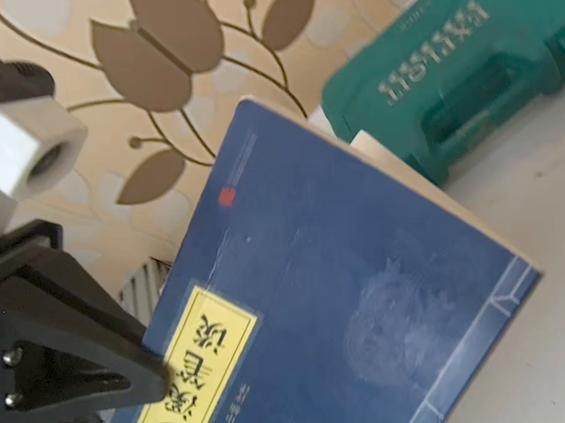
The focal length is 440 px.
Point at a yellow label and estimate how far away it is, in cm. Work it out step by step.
Position in the image: (213, 331)
Edges: (168, 373), (220, 397)
Size in pixels = √((220 − 168)² + (397 − 373)²) = 57 px
True size ≈ 2.5 cm
Distance = focal length × true size ÷ size in pixels = 440 × 2.5 ÷ 57 = 19.3 cm
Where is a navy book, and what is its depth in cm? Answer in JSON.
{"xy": [341, 301], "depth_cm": 17.5}
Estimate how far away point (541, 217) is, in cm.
34.4
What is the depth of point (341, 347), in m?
0.18
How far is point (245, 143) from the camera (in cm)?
17.3
